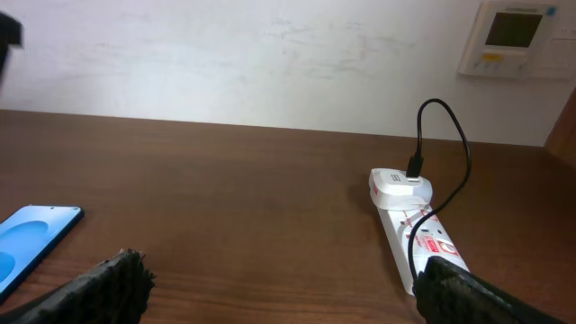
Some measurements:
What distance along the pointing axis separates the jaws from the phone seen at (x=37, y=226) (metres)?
0.186 metres.
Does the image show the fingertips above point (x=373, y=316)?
Yes.
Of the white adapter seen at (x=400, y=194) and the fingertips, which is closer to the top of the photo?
The white adapter seen at (x=400, y=194).
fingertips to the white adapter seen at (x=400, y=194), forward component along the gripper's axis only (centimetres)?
22.8 centimetres.
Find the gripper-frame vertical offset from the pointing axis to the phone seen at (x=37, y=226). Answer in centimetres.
Down: 12.7 centimetres.
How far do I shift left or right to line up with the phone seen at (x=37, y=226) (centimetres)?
Left: 27.5 centimetres.
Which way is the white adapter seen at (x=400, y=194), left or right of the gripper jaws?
Right.
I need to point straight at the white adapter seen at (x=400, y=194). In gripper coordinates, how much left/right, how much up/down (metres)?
Right: 0.136 metres, then down: 0.110 metres.
